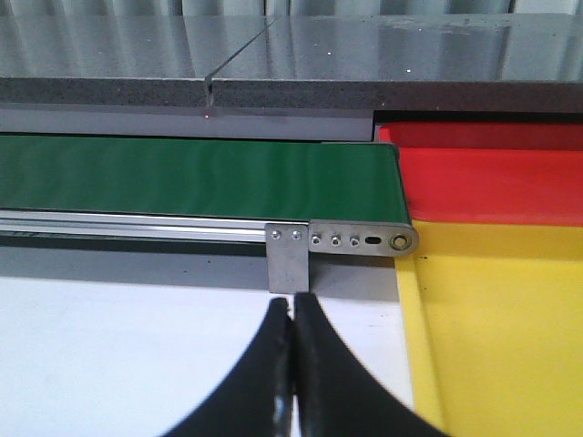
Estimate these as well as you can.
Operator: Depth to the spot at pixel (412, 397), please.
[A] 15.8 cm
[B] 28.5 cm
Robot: [B]
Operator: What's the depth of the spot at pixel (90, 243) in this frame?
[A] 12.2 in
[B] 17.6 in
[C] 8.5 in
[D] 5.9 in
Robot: [B]
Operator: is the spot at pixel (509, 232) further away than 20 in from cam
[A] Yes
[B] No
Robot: [B]
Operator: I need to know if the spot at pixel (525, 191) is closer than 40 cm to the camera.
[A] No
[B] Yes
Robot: [A]
